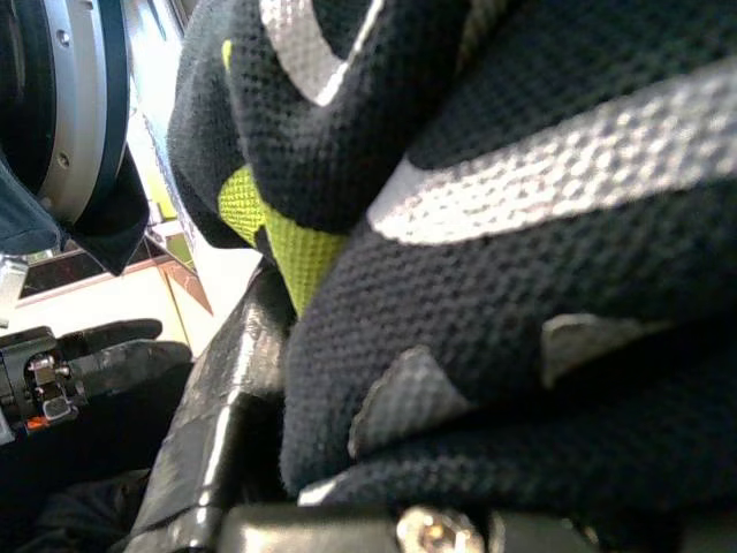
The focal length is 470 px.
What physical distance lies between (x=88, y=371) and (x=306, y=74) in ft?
0.920

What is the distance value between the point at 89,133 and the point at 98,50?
5.8cm

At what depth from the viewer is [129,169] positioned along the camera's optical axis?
38.4cm

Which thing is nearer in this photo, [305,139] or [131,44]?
[305,139]

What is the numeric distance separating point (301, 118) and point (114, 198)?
39.2 cm

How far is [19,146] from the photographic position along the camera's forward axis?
0.325 meters

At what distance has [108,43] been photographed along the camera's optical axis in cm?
30.4

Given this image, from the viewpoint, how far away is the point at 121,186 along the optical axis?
1.263 feet

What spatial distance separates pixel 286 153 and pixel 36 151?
1.199 feet

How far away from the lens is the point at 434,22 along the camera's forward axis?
5.3cm

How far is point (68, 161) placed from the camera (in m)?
0.340

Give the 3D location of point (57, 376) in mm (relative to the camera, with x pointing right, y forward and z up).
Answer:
(-184, 275, -63)

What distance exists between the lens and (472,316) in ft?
0.177

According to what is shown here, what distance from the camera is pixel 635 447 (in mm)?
58

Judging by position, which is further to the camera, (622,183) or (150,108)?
(150,108)

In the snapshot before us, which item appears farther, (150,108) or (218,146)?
(150,108)

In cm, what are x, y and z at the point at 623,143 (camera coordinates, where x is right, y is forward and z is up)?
(2.6, 4.8, 1.3)

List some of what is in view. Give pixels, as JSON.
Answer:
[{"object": "knit cloth", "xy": [495, 230]}]
